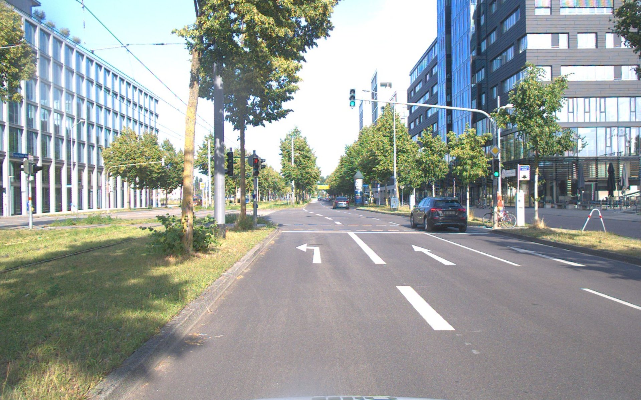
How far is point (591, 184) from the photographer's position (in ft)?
184

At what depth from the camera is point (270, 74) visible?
64.3 ft

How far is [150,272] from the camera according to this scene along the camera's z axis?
9.61m

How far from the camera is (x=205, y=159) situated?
247 ft

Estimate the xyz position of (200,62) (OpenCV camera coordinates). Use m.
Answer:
(-2.90, -2.97, 12.51)

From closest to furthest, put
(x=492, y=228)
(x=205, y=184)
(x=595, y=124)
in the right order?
1. (x=492, y=228)
2. (x=595, y=124)
3. (x=205, y=184)

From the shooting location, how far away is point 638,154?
184 feet

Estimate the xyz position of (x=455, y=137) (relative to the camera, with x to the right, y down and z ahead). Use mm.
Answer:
(7833, -3441, 32540)

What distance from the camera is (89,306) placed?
638 centimetres

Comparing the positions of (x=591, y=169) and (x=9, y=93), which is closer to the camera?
(x=9, y=93)

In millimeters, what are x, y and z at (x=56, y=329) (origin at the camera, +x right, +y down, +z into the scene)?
(-2745, 1292, 5506)

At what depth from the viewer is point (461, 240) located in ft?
61.2

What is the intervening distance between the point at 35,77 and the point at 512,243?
18819mm

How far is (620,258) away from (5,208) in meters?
69.7

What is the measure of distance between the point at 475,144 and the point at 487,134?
84 centimetres

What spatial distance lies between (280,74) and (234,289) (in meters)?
12.7

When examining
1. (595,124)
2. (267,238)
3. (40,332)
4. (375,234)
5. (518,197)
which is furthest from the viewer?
(595,124)

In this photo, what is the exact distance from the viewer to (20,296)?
7497 mm

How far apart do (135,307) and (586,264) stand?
33.2 feet

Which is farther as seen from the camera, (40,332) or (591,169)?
(591,169)

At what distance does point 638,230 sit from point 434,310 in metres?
20.8

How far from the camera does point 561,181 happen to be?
63.1 metres

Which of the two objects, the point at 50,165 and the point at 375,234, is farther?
the point at 50,165
